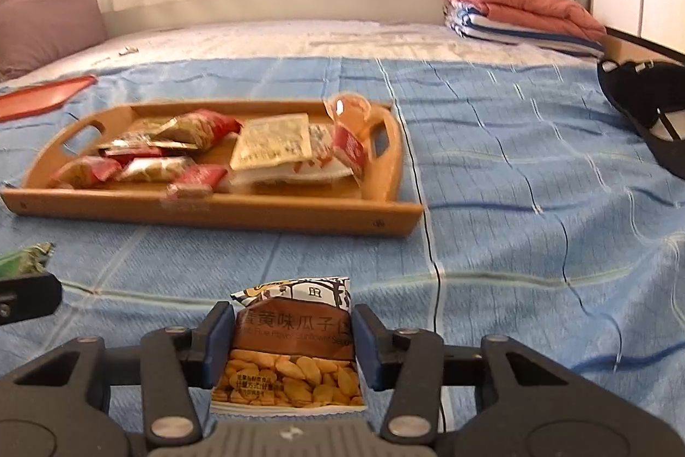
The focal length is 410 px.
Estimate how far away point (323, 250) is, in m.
0.277
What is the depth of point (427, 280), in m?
0.224
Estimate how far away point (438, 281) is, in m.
0.222
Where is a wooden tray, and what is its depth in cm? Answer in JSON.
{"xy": [341, 208], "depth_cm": 27.9}
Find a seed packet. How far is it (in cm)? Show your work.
Position in the image: (268, 141)
Edge pixels: (235, 146), (310, 137)
Size in pixels = sqrt((310 - 235)^2 + (146 - 137)^2) = 76 px
Physical size: about 6.5 cm
Depth = focal length * physical size / size in pixels = 410 * 6.5 / 76 = 35.1 cm
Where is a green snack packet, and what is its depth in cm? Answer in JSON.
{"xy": [32, 260], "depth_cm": 16.2}
